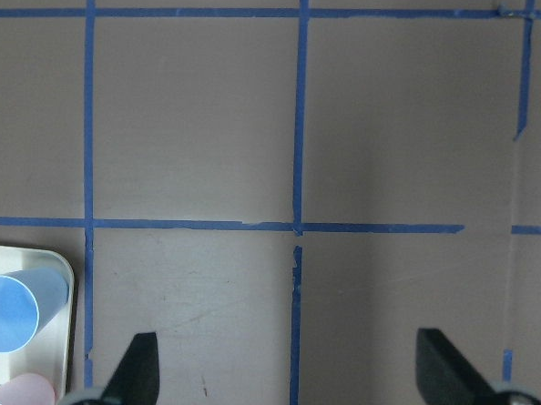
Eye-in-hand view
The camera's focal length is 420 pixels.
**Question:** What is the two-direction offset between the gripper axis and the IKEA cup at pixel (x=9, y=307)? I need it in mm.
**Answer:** left 277 / down 103

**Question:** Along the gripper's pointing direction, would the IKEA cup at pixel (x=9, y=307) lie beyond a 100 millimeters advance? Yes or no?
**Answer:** Yes

